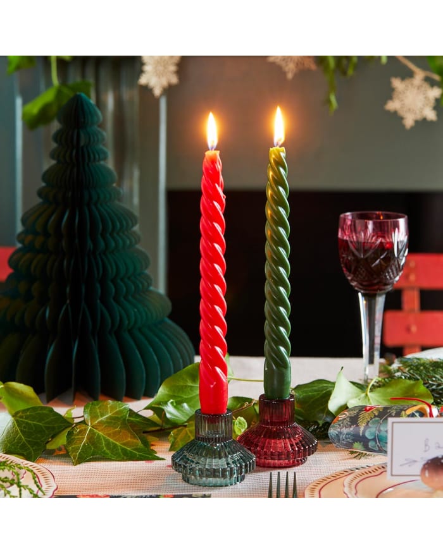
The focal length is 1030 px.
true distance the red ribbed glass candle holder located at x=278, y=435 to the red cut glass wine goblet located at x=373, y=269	28 cm
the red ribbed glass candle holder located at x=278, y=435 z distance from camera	96 cm
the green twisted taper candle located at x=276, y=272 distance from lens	93 cm
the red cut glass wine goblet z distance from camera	116 cm
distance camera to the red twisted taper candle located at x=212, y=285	90 cm
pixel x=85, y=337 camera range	118 cm
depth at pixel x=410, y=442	87 cm
